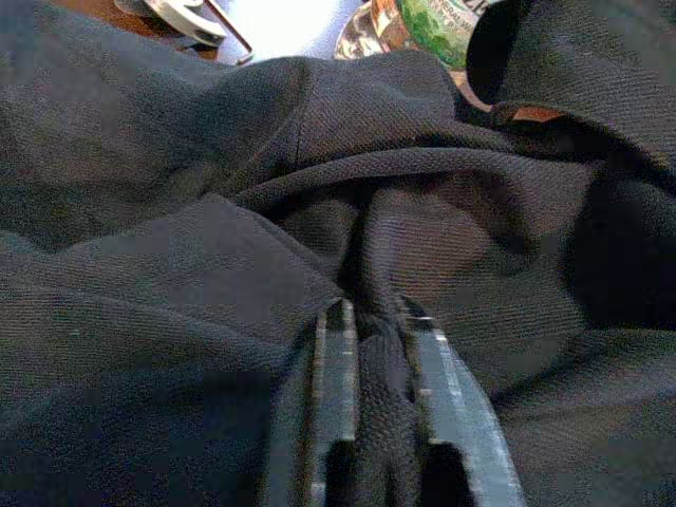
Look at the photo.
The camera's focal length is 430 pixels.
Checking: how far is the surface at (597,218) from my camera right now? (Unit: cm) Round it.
11 cm.
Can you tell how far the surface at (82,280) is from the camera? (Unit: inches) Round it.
4 in.
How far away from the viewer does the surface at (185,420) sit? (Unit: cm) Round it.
8 cm.
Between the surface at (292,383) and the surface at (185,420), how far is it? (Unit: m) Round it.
0.03 m.
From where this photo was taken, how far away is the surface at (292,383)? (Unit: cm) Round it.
7 cm.
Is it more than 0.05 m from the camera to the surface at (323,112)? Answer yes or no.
Yes.
